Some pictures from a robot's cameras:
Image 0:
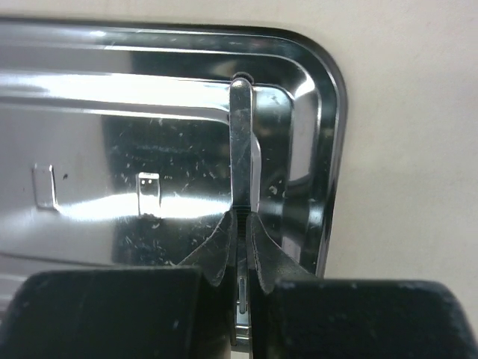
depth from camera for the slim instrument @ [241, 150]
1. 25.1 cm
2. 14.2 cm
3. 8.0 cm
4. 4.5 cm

2

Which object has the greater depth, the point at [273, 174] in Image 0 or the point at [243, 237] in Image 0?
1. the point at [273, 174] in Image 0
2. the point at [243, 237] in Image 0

1

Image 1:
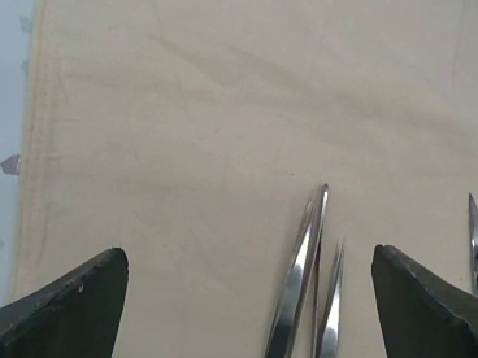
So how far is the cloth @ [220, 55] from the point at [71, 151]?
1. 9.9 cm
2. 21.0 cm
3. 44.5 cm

1

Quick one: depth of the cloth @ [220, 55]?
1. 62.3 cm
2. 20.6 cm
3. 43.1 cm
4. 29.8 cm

4

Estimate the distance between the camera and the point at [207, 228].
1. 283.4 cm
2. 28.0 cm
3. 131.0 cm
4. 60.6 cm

2

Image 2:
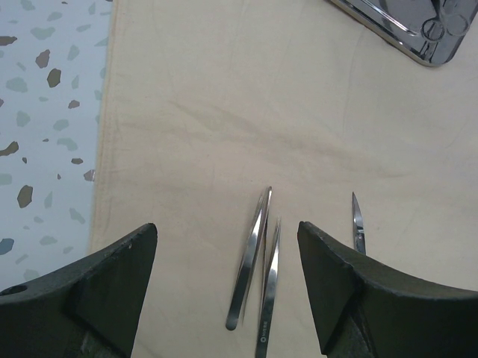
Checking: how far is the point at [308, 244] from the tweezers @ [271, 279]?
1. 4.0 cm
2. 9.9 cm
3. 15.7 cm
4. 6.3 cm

3

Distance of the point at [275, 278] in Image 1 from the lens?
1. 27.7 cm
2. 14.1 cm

1

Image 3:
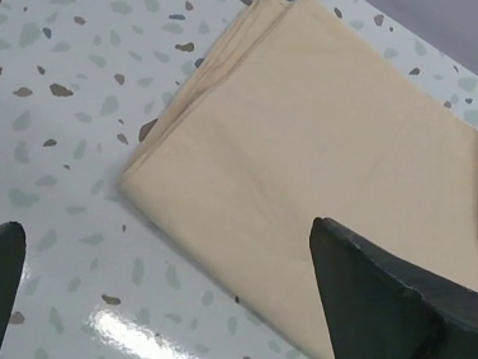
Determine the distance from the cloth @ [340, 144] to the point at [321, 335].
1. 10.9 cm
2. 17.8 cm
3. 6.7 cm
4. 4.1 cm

2

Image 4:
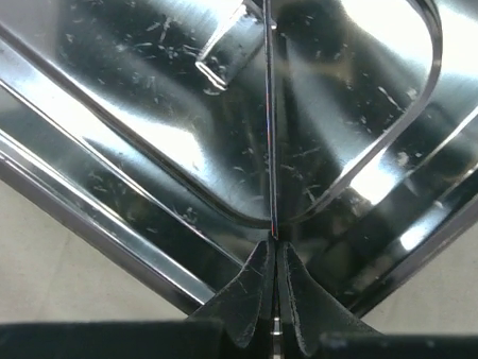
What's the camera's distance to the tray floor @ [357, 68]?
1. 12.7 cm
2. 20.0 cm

1

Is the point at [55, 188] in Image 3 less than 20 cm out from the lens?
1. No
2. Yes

1

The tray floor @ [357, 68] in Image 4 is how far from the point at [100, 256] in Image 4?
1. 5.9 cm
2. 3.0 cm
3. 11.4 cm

3

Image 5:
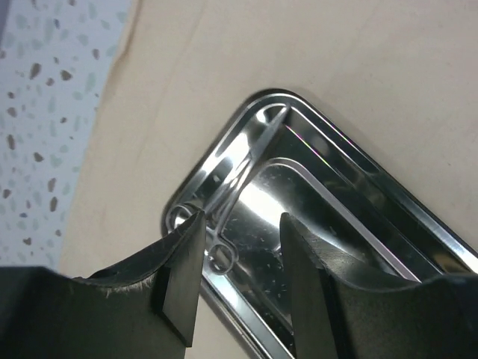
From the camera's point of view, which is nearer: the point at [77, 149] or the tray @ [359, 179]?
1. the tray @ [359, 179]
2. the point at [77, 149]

1

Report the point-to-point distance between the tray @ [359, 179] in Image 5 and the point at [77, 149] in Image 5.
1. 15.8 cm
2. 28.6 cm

2

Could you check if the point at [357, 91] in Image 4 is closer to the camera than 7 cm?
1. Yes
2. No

2

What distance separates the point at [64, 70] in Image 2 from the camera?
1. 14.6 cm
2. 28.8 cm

2

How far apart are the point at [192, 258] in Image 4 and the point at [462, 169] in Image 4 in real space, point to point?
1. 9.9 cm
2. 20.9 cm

1

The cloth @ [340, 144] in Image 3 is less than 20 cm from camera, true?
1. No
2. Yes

1

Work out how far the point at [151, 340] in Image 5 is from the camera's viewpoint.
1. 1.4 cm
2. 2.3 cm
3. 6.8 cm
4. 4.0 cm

3

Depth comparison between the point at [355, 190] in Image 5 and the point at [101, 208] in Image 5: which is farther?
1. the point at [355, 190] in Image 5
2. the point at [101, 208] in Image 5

2

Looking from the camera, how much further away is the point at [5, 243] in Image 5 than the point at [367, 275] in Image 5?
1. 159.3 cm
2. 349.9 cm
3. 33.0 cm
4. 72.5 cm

3

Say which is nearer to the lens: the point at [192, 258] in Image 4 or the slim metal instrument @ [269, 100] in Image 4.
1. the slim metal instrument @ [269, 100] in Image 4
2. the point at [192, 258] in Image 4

1

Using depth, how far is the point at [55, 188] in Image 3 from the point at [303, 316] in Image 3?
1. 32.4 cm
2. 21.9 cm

2

